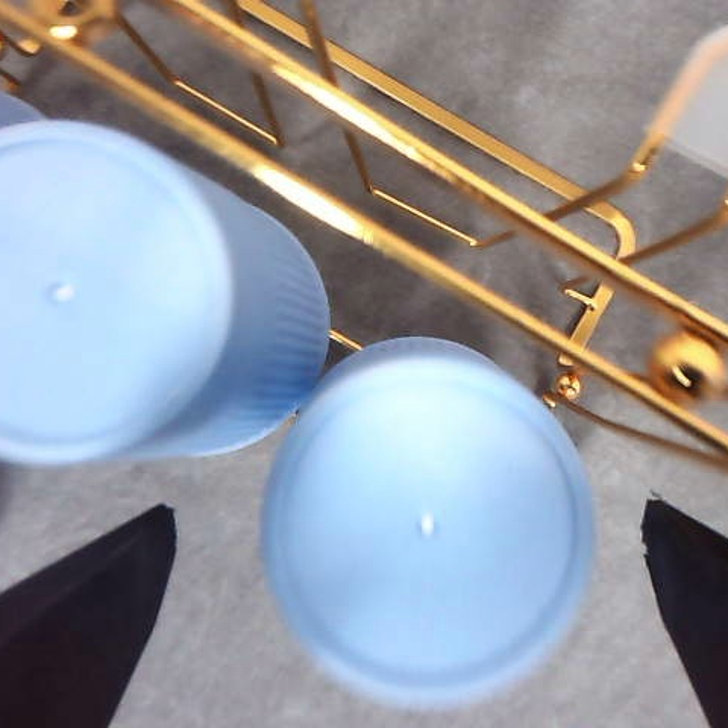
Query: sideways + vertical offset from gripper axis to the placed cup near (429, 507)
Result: 0.2 centimetres to the right, 0.9 centimetres up
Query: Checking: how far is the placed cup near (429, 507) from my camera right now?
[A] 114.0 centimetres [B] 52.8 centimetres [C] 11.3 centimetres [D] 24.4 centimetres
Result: C
